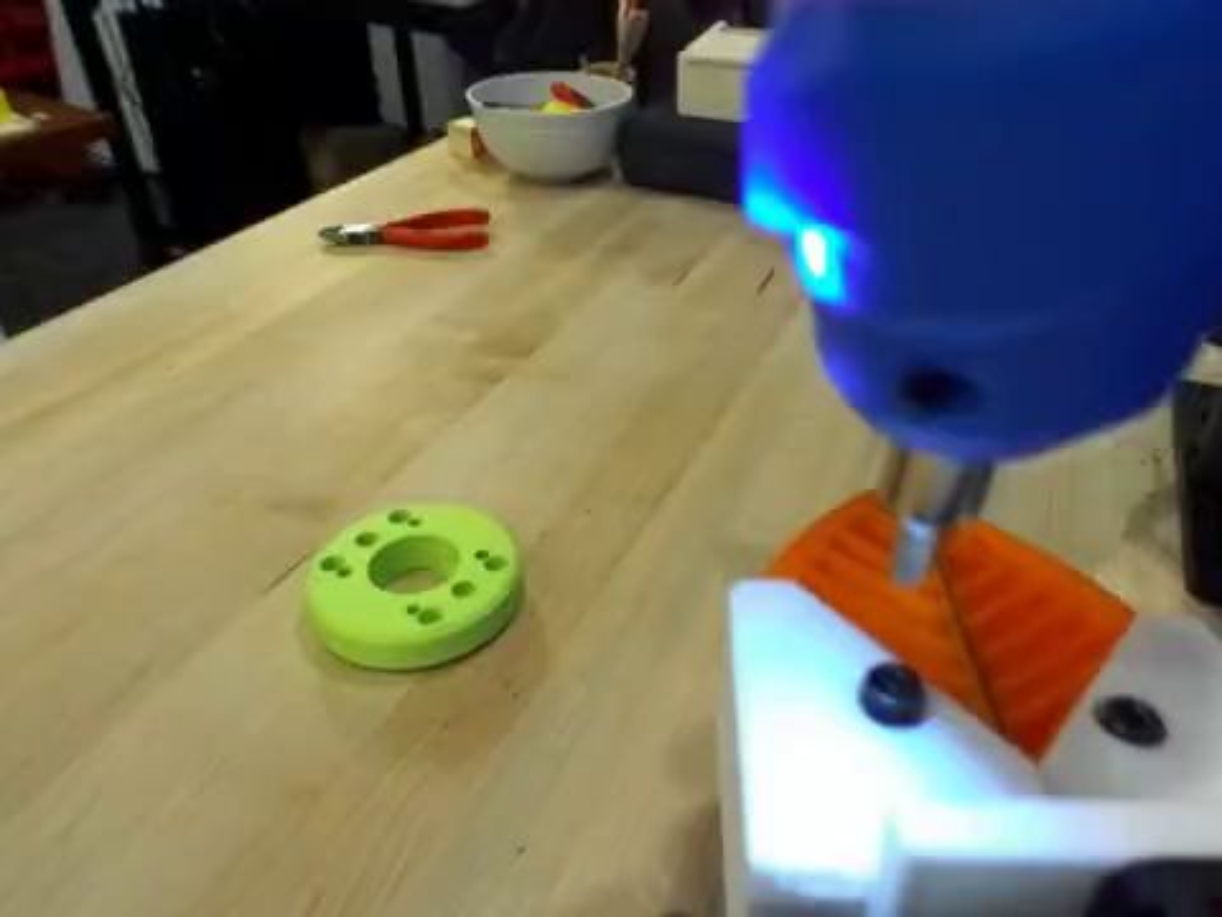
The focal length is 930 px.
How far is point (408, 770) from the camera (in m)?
0.33
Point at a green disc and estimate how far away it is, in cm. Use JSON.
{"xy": [413, 587], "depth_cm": 40.8}
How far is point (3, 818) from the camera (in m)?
0.32
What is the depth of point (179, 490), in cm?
46.8
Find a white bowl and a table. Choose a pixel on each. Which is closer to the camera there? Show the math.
White bowl: at (551, 118), depth ≈ 79.7 cm
Table: at (260, 383), depth ≈ 55.4 cm
Depths: 55.4 < 79.7
Answer: table
